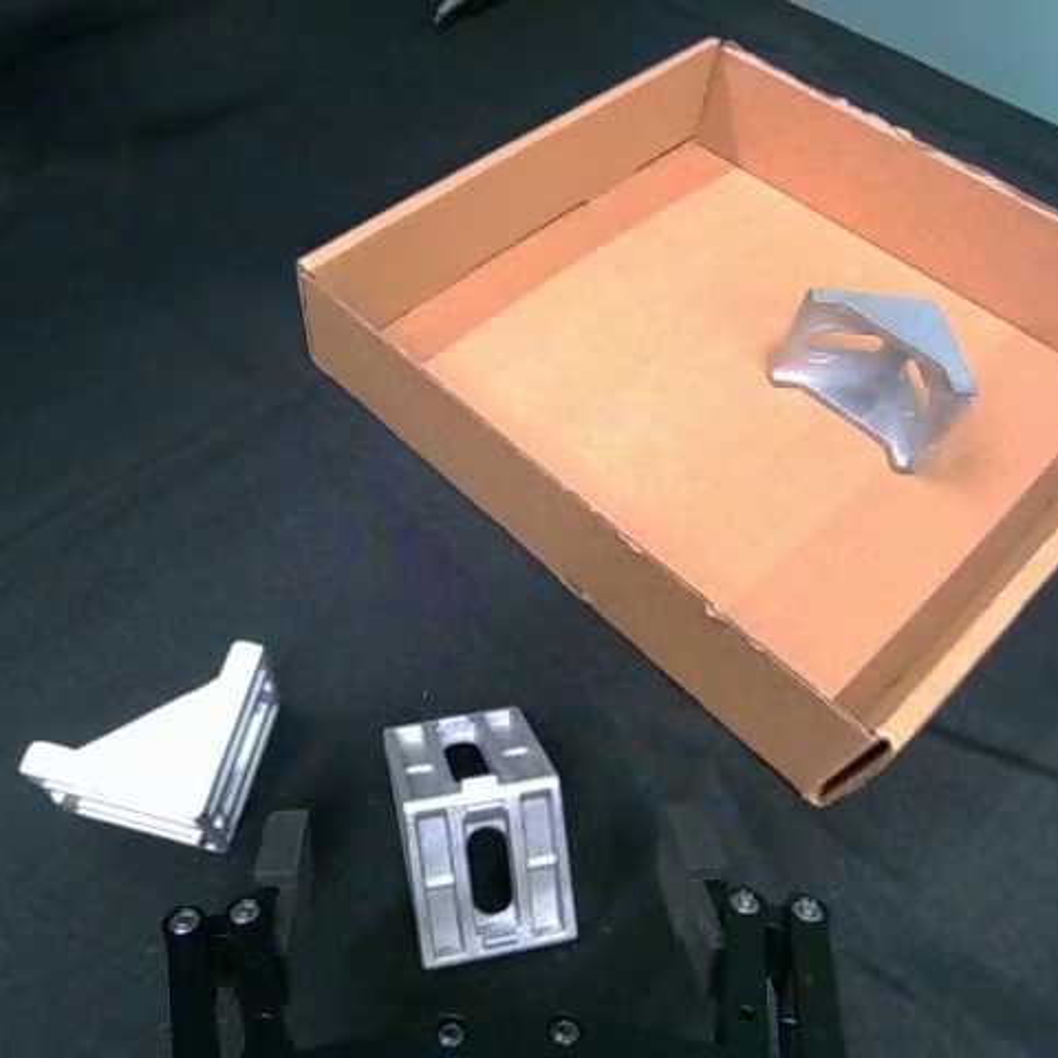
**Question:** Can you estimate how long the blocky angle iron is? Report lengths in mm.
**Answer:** 53

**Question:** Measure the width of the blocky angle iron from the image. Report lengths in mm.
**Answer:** 34

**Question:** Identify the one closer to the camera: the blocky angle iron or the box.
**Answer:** blocky angle iron

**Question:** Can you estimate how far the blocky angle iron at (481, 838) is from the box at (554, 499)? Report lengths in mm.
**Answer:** 84

